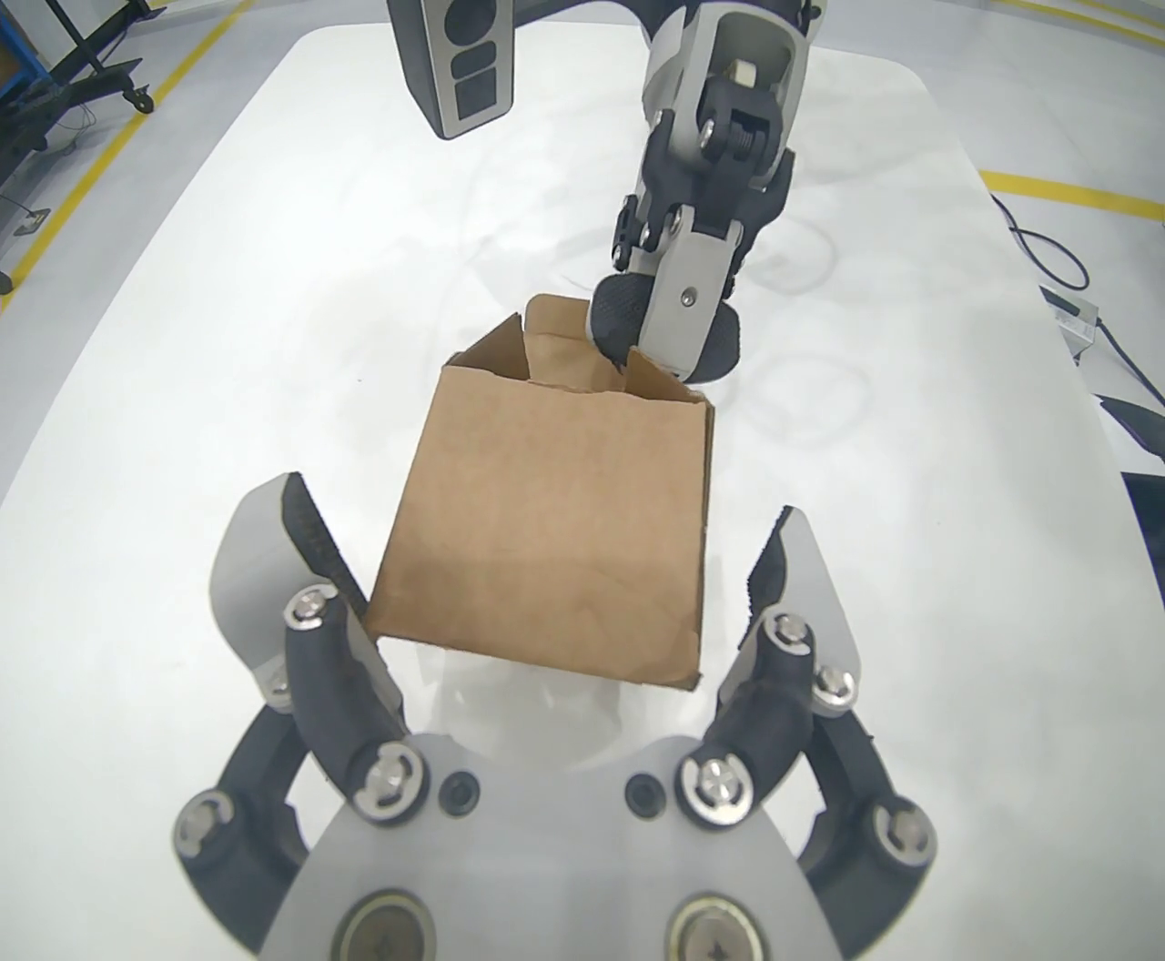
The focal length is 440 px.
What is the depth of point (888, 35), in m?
1.531
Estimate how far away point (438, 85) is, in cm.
14.0
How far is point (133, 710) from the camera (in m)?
0.165
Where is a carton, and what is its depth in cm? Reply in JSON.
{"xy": [548, 535], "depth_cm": 10.8}
